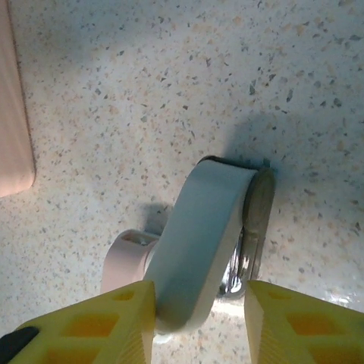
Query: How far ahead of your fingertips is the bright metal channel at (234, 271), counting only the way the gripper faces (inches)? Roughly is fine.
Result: 1 inch.
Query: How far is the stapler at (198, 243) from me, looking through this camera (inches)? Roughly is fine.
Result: 4 inches.
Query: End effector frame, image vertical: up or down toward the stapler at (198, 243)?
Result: Up.
